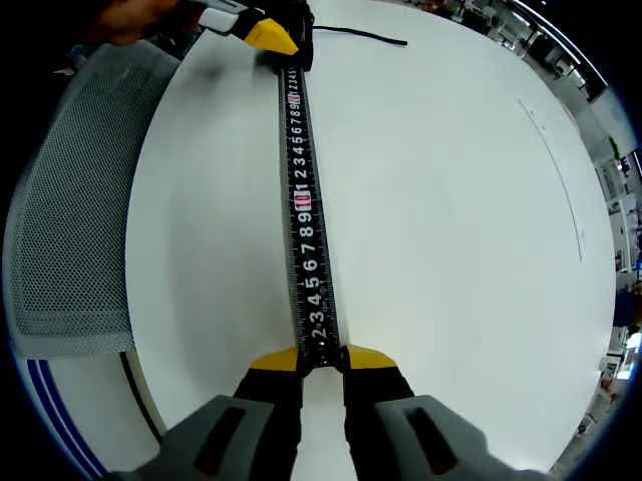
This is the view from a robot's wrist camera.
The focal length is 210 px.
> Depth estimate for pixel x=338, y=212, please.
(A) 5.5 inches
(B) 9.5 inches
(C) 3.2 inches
A
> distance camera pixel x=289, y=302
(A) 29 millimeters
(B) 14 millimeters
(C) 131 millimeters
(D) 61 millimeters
C
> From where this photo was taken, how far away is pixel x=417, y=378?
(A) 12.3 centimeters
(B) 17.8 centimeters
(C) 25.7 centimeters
A
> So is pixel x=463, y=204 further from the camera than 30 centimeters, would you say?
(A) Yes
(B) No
B
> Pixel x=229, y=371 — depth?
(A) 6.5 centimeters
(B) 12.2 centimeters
B
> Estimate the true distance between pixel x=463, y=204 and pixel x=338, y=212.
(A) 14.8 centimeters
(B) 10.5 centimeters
B
